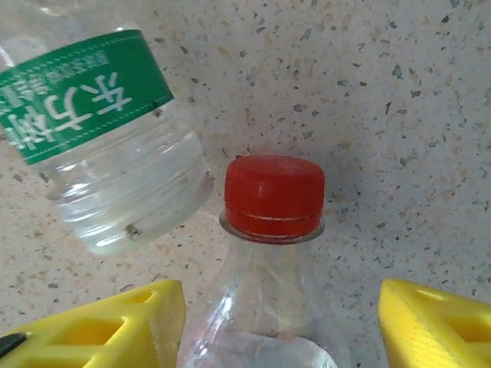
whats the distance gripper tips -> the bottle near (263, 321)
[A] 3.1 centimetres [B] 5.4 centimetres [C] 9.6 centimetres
B
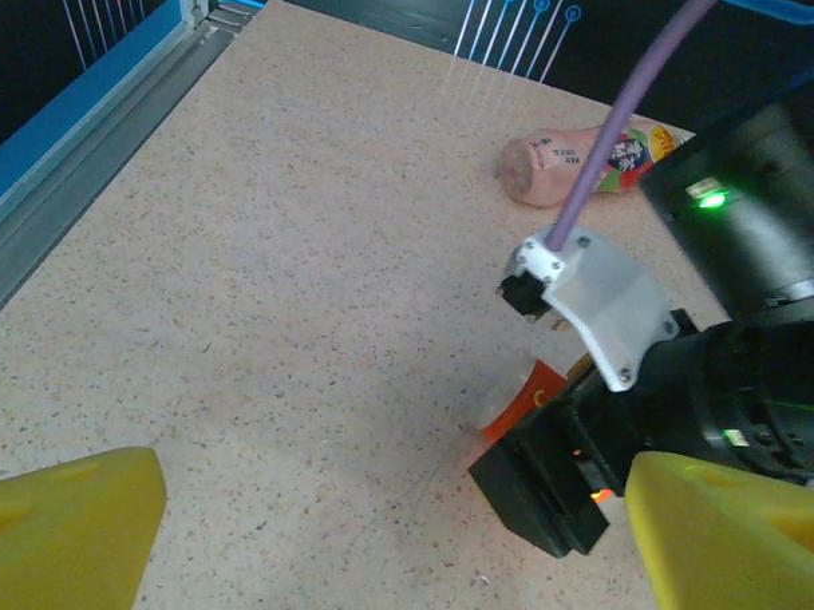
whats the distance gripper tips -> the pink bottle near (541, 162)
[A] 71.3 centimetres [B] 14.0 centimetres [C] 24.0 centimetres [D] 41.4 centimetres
D
